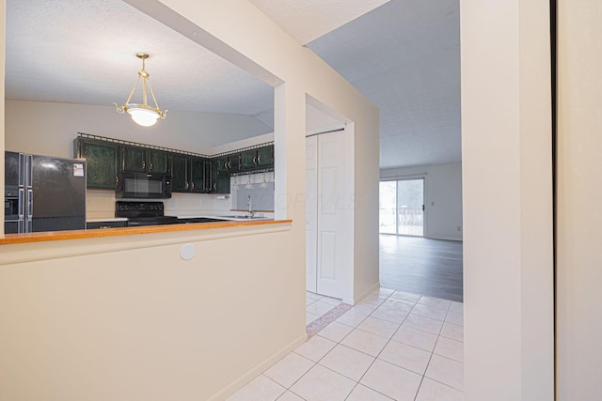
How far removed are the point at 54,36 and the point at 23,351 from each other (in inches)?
92.5

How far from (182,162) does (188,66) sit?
7.81ft

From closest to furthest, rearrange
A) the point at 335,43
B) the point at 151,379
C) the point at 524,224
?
the point at 524,224, the point at 151,379, the point at 335,43

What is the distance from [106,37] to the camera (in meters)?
2.04

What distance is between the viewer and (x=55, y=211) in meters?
2.73

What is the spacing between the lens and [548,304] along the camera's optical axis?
81 cm

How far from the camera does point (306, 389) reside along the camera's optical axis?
1.61 meters

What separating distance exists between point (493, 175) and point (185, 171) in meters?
4.95

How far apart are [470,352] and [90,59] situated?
3.57 m

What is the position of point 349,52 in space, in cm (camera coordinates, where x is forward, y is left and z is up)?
(309, -61, 187)

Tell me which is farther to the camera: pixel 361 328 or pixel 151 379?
pixel 361 328

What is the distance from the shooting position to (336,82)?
267 cm

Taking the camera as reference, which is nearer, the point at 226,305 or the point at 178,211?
the point at 226,305

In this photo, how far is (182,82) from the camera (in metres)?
3.20

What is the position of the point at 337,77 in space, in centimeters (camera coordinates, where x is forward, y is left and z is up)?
(269, -40, 135)

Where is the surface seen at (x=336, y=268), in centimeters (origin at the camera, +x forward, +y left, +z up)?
(321, -46, -89)

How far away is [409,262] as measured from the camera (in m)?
5.16

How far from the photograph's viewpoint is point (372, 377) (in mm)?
1715

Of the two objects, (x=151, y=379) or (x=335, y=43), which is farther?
(x=335, y=43)

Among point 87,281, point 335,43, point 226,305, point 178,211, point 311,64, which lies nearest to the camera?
point 87,281

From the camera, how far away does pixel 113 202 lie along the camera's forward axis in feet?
13.4

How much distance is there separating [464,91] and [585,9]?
1.27ft

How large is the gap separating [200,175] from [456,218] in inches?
313
